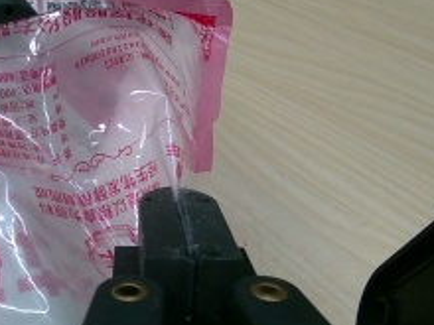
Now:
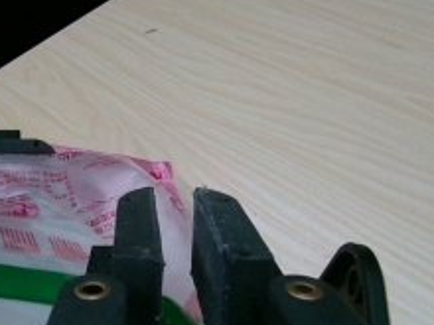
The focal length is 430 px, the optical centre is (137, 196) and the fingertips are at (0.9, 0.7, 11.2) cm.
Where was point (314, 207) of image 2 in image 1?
[349, 169]
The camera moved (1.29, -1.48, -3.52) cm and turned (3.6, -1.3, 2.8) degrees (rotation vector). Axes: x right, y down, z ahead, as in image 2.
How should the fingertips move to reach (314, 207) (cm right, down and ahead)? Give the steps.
In image 1: (349, 169)
Lens distortion: small
Corrected for the turn = (349, 169) rotated by (-3.6, 1.3, -2.8) degrees = (360, 185)
Disparity in x = 360 - 314 = 46 px
Pixels from centre = 360 - 137 = 223 px
Depth = (focal length * move right - pixels from centre * move ahead) / disparity = (430 * 1.29 - 223 * (-3.52)) / 46 = (554.7 - (-784.96)) / 46 = 1339.66 / 46 = 29.1 cm
Right of the camera = (x - centre x) * depth / focal length = (314 - 137) * 29.1 / 430 = 12.0 cm
Down from the camera = (y - centre y) * depth / focal length = (207 - 196) * 29.1 / 430 = 0.7 cm
Offset = (right, down, depth) - fingertips = (12.0, 0.7, 29.1) - (0.9, 0.7, 11.2) = (11.1, 0.0, 17.9) cm
Between the fingers? no
